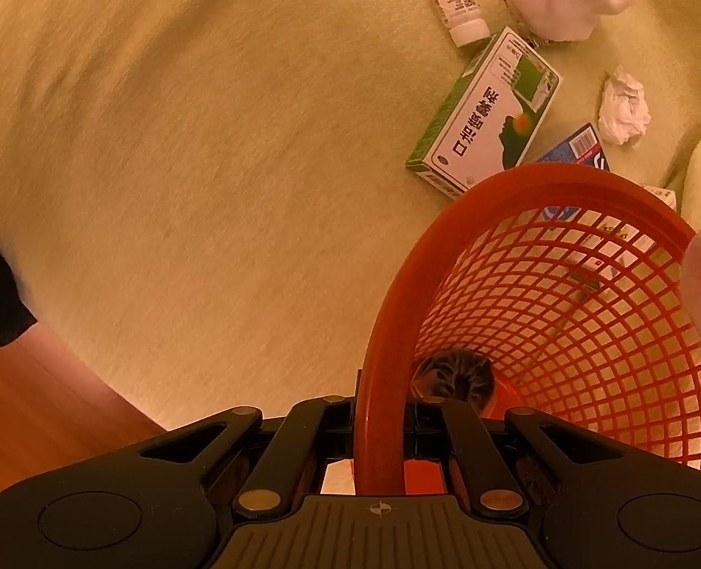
estimated depth of pixel x=58, y=111 = 19 cm
camera depth of pixel x=641, y=148 = 31 cm
depth to pixel x=283, y=95 = 22 cm
pixel x=390, y=159 distance to camera = 25 cm
3D distance between pixel x=641, y=148 and pixel x=58, y=111 = 47 cm
pixel x=48, y=165 depth (from camera) = 20 cm
